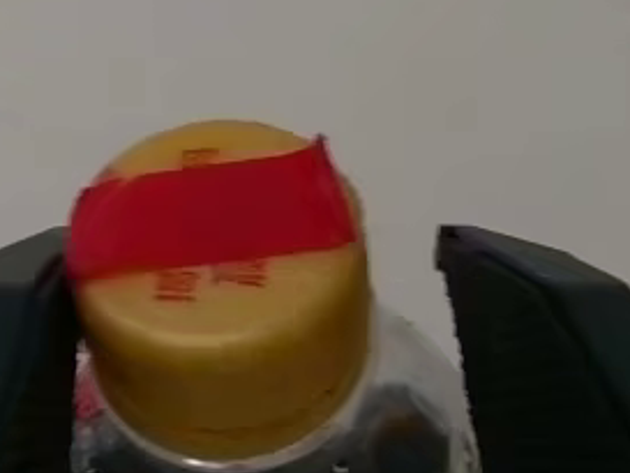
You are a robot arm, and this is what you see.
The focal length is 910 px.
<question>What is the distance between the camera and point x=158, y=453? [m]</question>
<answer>0.09</answer>
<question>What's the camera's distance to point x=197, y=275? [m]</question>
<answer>0.08</answer>
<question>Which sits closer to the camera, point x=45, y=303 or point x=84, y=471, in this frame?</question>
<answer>point x=45, y=303</answer>
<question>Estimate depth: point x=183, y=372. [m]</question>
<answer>0.08</answer>
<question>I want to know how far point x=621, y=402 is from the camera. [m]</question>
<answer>0.07</answer>
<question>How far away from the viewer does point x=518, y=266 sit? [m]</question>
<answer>0.09</answer>
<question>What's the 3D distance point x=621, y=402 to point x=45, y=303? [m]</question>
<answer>0.05</answer>
